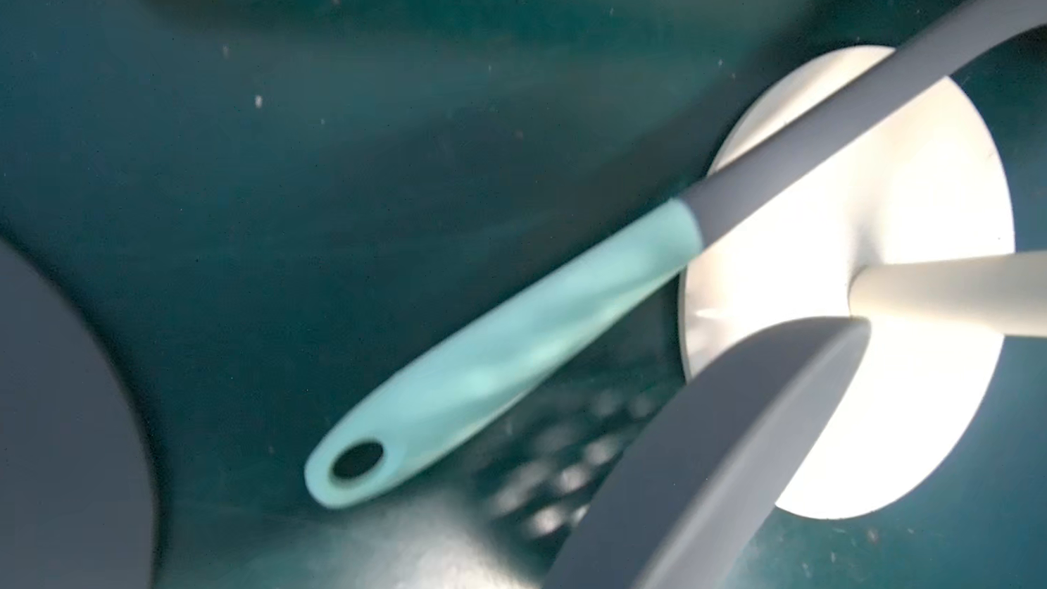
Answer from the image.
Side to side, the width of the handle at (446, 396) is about 2.2 cm.
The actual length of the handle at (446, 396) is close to 11.5 cm.
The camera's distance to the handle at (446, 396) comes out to 11.6 cm.
